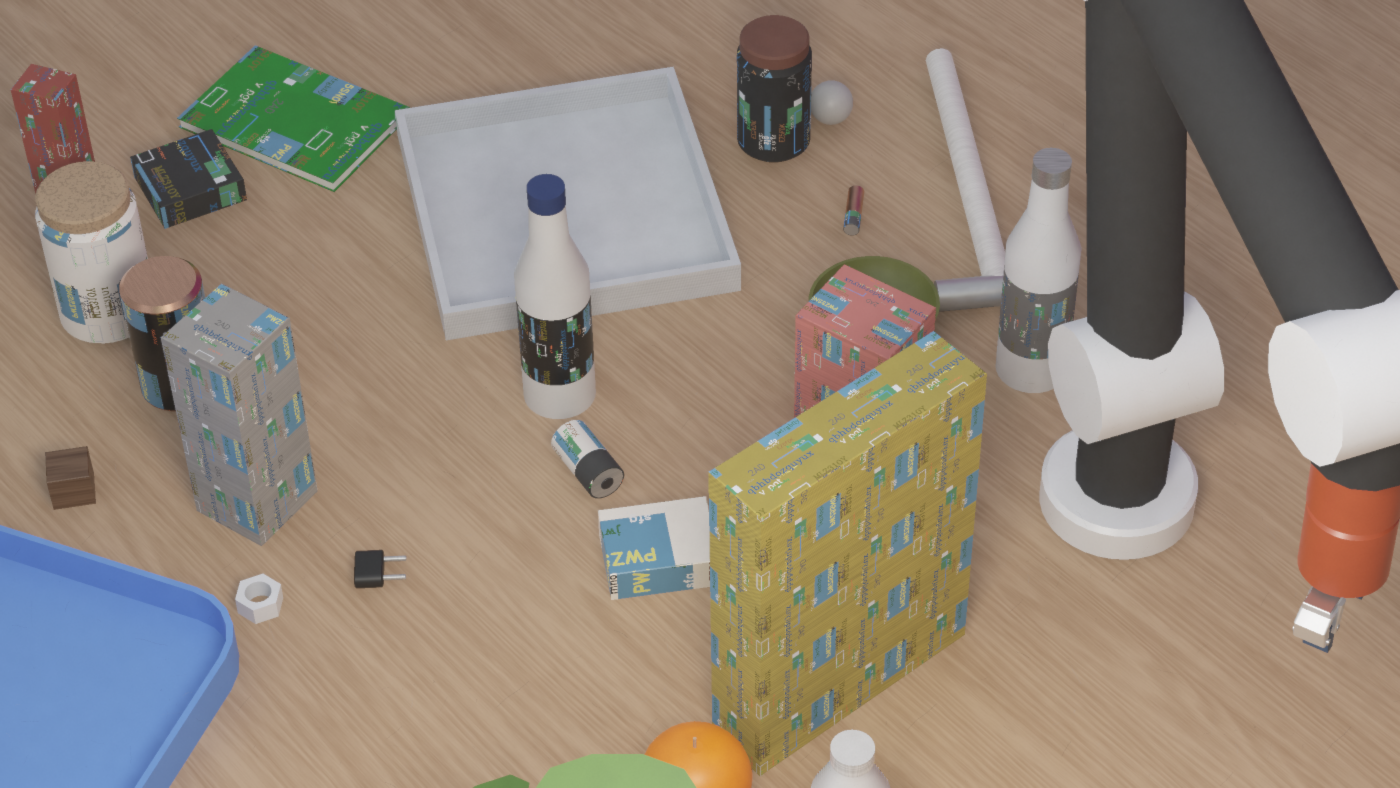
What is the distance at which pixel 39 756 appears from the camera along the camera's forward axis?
2172 millimetres

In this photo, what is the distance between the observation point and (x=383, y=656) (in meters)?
2.237

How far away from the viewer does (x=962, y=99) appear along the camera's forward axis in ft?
8.670

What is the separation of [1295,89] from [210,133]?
98.6cm

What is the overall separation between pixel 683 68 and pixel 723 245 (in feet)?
0.873

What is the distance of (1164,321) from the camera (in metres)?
2.159

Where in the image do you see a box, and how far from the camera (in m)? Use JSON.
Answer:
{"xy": [656, 547], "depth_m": 2.268}

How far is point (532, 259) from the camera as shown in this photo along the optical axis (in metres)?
2.295

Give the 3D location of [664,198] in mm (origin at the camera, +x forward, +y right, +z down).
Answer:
(2583, -31, -173)

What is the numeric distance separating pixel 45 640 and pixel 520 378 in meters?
0.449

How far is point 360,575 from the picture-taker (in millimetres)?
2275

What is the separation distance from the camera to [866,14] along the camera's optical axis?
108.67 inches

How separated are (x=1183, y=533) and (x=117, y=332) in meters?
0.899

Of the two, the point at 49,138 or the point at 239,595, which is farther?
the point at 49,138

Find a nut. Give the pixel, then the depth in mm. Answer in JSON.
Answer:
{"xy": [259, 589], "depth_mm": 2275}

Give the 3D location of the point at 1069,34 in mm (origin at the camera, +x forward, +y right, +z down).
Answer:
(2736, 346, -336)

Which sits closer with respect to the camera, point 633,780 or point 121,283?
point 633,780

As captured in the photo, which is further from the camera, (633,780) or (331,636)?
(331,636)

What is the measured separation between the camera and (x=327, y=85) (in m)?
2.681
